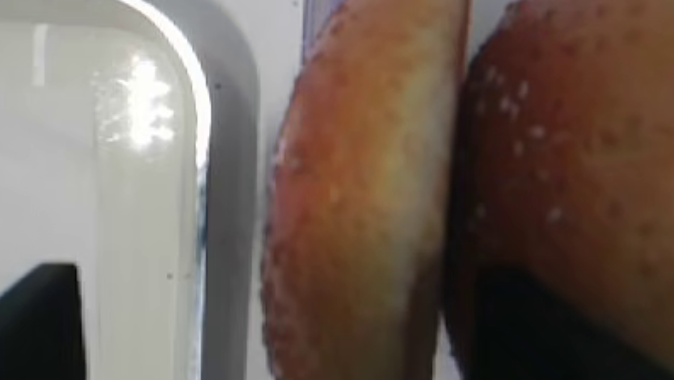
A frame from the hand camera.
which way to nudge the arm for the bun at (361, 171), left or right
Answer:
right
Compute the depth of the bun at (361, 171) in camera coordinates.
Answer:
10.5 cm
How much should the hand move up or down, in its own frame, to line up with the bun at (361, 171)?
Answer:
2.7 cm up
